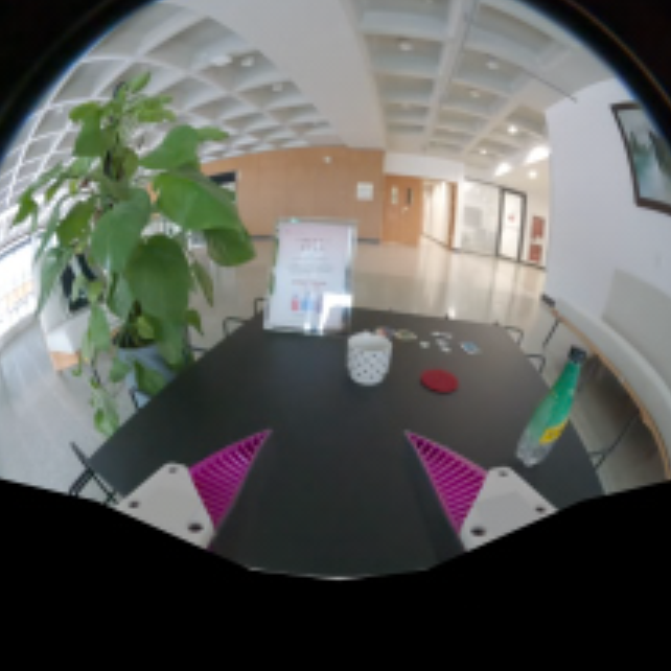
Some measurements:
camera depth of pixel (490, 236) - 5760mm
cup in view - yes
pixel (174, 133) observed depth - 435mm
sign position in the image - (311, 274)
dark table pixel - (302, 453)
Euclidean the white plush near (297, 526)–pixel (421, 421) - not visible
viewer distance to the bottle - 287mm
